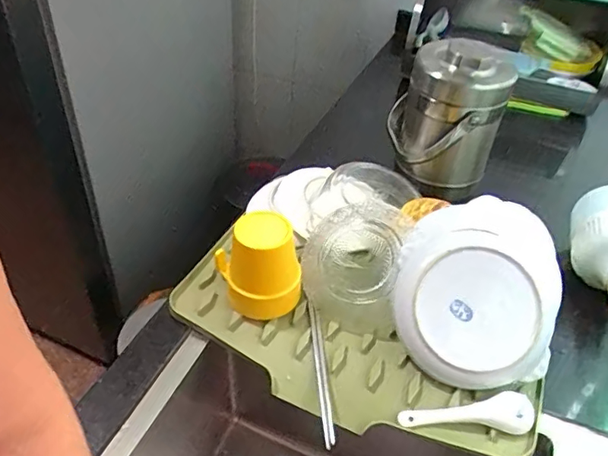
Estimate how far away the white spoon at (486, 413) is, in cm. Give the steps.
Edges: (399, 412), (534, 421)
Physical size across the line of sight ≈ 13.0 cm
Size in the image = √((534 - 399)² + (421 - 412)²) = 135 px
Focal length ≈ 520 px
Distance = focal length × physical size / size in the image = 520 × 13.0 / 135 = 50.1 cm
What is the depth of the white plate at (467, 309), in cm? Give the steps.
Edges: (393, 306), (559, 306)
Physical size across the line of sight ≈ 16.5 cm
Size in the image = 559 - 393 = 166 px
Distance = focal length × physical size / size in the image = 520 × 16.5 / 166 = 51.7 cm
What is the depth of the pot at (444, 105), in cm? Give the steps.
Edges: (473, 40), (421, 184)
Physical size across the line of sight ≈ 21.6 cm
Size in the image = √((473 - 421)² + (184 - 40)²) = 153 px
Distance = focal length × physical size / size in the image = 520 × 21.6 / 153 = 73.4 cm
